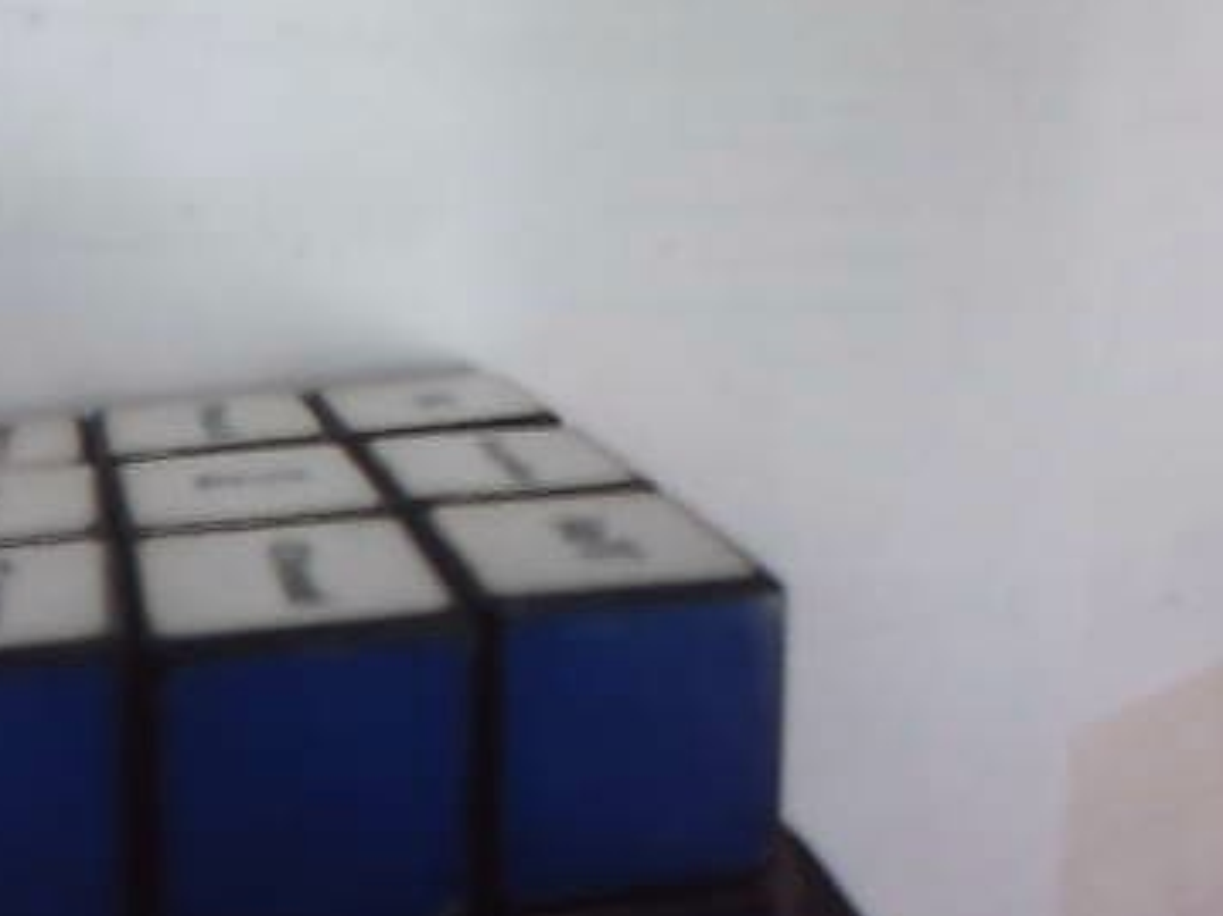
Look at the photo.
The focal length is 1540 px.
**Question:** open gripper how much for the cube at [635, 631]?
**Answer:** About 1.7 centimetres.

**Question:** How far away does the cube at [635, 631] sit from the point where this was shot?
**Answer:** About 8.7 centimetres.

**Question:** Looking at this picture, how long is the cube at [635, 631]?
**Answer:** About 2.5 centimetres.

